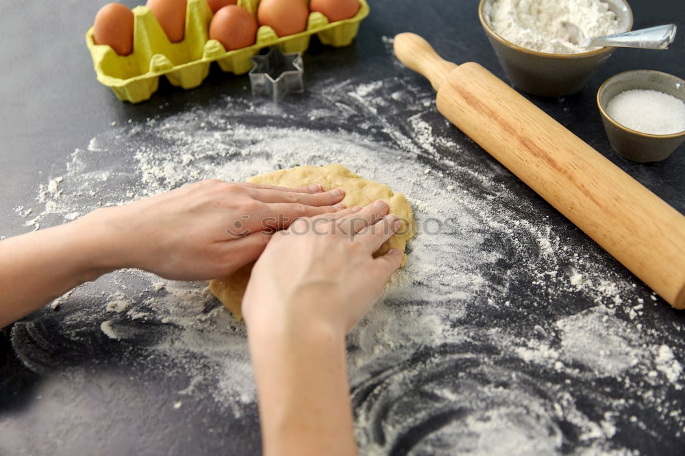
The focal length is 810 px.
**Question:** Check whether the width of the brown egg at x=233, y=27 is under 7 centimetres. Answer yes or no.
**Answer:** yes

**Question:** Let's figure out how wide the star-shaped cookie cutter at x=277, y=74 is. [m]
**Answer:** I'd put it at 0.058 metres.

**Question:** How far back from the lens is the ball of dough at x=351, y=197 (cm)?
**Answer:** Looks like 79.5 centimetres.

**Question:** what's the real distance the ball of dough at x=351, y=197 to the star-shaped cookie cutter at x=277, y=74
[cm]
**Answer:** roughly 23.2 centimetres

